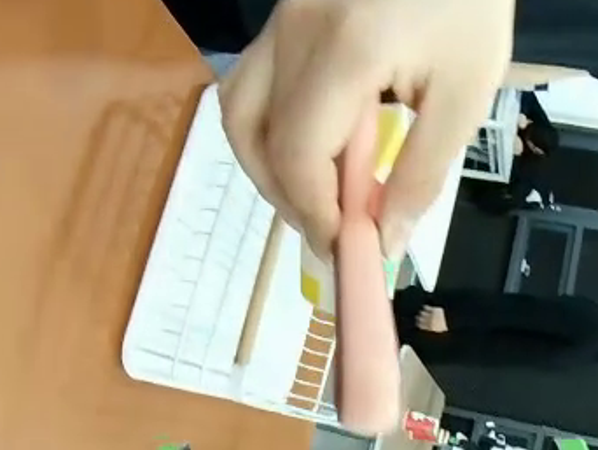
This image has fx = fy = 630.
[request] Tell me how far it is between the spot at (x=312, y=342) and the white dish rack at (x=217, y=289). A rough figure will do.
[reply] My estimate is 14in.
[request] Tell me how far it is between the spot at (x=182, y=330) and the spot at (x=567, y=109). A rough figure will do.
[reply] My estimate is 206in.
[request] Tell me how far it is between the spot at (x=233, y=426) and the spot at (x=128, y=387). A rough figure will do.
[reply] My estimate is 10in.
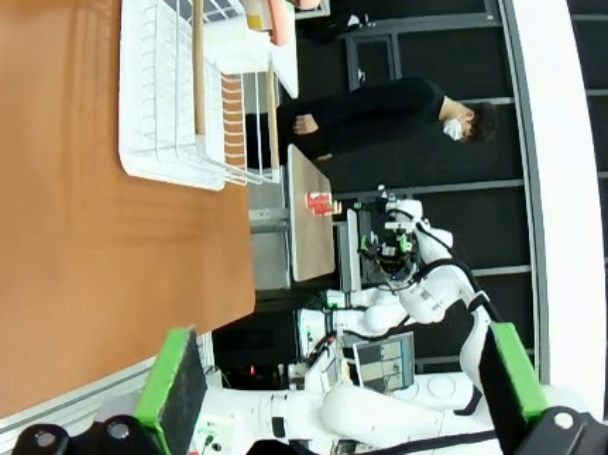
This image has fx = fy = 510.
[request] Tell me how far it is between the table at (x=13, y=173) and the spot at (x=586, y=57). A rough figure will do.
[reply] My estimate is 222in.
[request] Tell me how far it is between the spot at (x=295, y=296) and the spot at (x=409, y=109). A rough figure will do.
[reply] My estimate is 44in.
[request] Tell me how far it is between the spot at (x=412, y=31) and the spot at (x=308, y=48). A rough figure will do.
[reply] My estimate is 47in.
